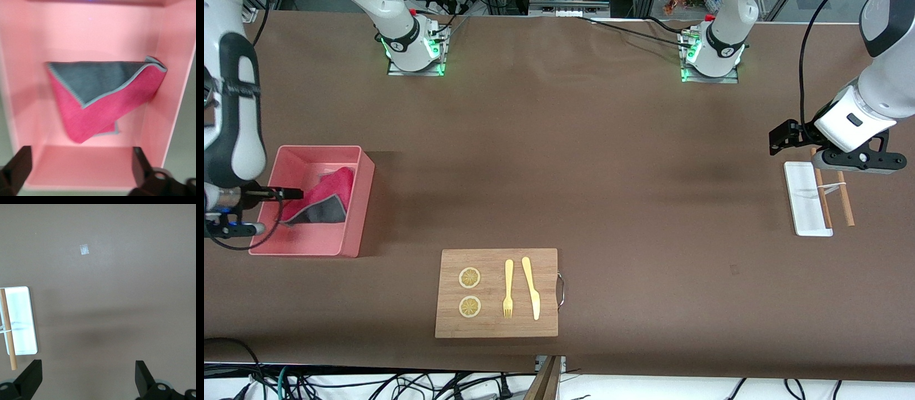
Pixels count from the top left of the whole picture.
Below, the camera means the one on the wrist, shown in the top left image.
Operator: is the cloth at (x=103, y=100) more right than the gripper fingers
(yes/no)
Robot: Yes
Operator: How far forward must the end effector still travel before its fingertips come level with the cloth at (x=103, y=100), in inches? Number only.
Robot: 6.8
